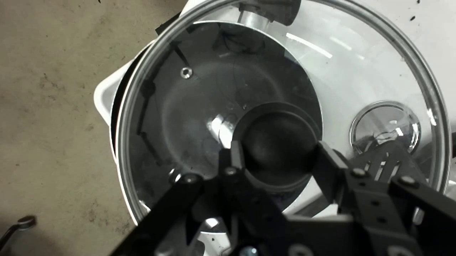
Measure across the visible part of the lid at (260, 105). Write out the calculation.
Actual span ≈ 24.8 cm
Edge pixels: (120, 113), (440, 96)
Apparent span = sqrt((440 - 120)^2 + (113 - 96)^2) = 320 px
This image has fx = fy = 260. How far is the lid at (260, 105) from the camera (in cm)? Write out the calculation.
Distance = focal length * actual span / apparent span = 260 * 24.8 / 320 = 20.1 cm
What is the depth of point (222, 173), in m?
0.126
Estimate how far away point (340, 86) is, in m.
0.381
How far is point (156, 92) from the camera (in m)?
0.223
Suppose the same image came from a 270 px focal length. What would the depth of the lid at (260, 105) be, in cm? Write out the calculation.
Distance = focal length * actual span / apparent span = 270 * 24.8 / 320 = 20.9 cm
